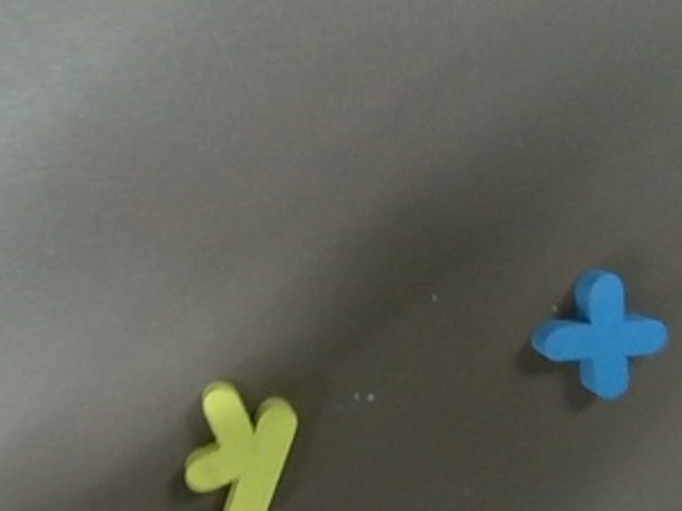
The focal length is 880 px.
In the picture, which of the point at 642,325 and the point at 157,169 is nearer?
the point at 157,169

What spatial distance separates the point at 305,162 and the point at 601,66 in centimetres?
7.2

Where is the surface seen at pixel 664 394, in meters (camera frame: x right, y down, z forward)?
(0.080, 0.035, 0.223)

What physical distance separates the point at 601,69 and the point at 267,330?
0.097 metres

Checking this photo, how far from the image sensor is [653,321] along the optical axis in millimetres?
214

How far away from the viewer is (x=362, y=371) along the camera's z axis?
0.207m

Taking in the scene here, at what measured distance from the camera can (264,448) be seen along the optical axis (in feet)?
0.647

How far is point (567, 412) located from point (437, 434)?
33mm

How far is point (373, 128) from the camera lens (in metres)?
0.201

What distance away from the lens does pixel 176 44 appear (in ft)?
0.625

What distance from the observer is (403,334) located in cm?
20.8

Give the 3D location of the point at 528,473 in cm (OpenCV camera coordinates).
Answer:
(4.6, 5.4, 21.8)

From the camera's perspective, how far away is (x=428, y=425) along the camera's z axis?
0.694 ft

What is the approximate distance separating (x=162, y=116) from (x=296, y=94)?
0.030 meters

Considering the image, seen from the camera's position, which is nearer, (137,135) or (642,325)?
(137,135)

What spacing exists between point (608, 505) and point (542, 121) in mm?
97

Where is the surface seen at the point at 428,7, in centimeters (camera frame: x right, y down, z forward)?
(1.9, -5.4, 20.1)

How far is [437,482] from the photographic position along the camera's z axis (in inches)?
8.41

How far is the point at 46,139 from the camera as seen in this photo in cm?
18.7

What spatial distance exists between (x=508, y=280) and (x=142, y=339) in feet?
0.283
